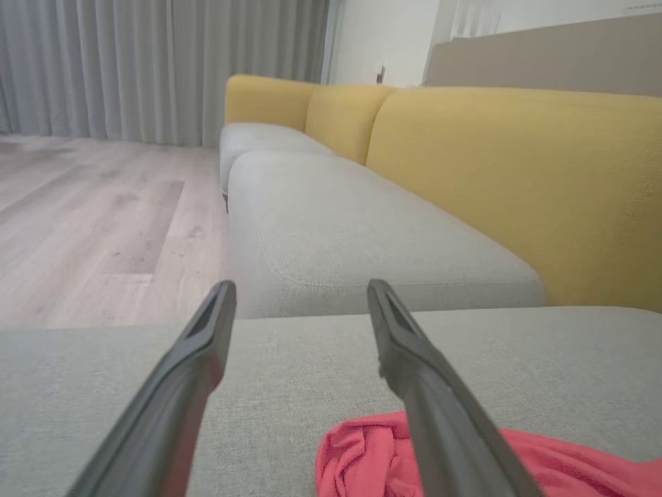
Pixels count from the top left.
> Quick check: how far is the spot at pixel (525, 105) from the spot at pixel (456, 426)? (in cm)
about 95.5 cm
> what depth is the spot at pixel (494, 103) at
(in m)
about 0.922 m
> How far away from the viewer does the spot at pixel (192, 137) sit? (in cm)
about 317.5 cm
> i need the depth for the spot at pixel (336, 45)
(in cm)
about 291.4 cm
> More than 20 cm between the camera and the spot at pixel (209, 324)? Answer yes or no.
no
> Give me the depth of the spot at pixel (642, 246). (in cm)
about 62.8 cm
